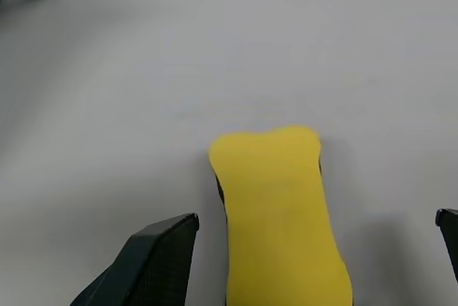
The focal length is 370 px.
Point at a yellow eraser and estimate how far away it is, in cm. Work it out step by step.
Pixel: (279, 236)
Endpoints: (227, 243), (332, 230)
Span in the image = sqrt((332 - 227)^2 + (243 - 230)^2) = 106 px
Actual span: about 3.0 cm
Distance = focal length * actual span / span in the image = 370 * 3.0 / 106 = 10.5 cm
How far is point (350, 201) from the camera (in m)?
0.127
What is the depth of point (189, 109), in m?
0.154
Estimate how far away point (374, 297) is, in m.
0.110
